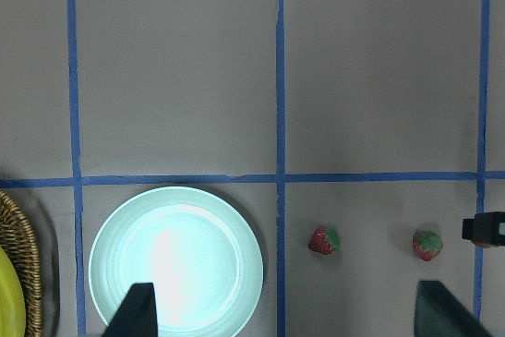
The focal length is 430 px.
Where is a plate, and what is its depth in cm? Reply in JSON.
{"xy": [177, 238], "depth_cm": 50.4}
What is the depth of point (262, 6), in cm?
49.6
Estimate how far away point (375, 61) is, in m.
0.503
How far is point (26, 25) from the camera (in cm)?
49.3
